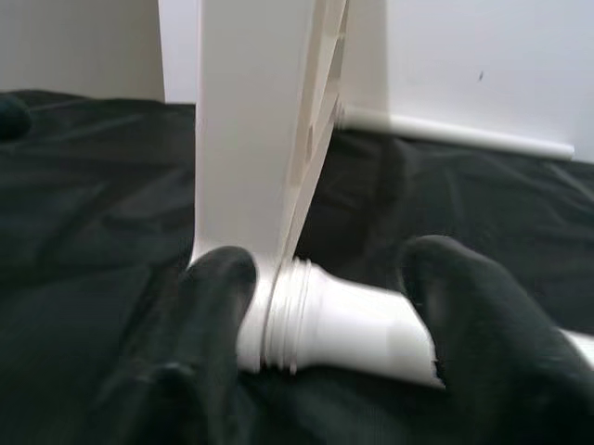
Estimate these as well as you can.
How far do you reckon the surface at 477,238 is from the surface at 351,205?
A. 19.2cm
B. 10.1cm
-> B
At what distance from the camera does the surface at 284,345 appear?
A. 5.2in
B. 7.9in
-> A
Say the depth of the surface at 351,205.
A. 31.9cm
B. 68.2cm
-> A
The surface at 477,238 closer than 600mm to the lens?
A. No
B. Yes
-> B
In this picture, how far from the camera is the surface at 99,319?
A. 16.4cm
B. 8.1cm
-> A
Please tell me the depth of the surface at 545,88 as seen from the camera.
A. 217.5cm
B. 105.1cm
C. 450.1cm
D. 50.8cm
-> D
